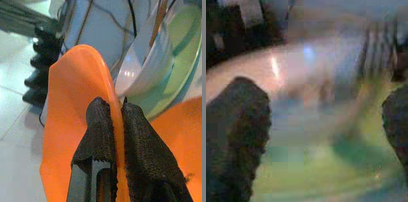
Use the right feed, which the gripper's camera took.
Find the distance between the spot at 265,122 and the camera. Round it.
about 10 centimetres

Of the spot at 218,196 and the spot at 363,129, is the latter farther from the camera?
yes

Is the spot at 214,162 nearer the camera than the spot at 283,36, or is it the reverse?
the spot at 214,162

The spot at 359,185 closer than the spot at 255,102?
no

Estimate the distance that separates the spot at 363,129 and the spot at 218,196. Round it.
about 27 centimetres

